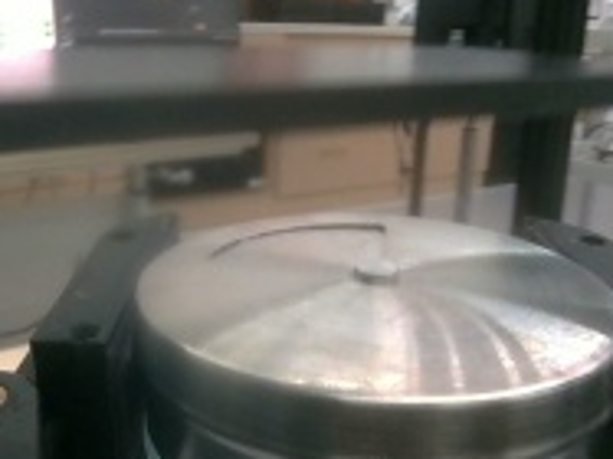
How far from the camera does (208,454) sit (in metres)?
0.070

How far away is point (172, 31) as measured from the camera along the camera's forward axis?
5.611ft

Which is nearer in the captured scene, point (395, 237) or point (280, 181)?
point (395, 237)

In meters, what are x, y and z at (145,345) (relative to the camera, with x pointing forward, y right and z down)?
(0.075, -0.017, 0.012)

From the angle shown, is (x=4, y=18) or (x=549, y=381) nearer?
(x=549, y=381)

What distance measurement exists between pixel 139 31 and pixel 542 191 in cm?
98.6

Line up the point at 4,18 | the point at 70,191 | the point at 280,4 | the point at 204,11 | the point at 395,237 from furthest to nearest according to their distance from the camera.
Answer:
the point at 280,4, the point at 70,191, the point at 204,11, the point at 4,18, the point at 395,237

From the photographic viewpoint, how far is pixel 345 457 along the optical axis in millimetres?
65

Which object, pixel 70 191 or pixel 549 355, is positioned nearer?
pixel 549 355

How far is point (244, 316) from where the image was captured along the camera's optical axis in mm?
77

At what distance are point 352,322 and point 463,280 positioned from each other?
18 mm

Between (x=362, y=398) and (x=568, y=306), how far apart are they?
3.1 centimetres

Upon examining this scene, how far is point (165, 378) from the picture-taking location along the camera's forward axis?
0.073m

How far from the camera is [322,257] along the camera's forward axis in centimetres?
9.3

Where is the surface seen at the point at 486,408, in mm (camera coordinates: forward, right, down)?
(65, 16, 16)

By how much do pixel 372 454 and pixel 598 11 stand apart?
74.74 inches

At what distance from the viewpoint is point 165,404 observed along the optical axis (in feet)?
0.241

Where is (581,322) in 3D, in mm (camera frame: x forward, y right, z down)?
(78, 30, 10)

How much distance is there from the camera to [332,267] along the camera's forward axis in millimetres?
90

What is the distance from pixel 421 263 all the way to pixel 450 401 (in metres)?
0.030

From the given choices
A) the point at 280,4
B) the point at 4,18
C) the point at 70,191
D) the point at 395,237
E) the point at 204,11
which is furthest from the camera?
the point at 280,4

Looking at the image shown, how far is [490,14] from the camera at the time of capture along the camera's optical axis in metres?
2.050

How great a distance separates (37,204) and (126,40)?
18.20 inches
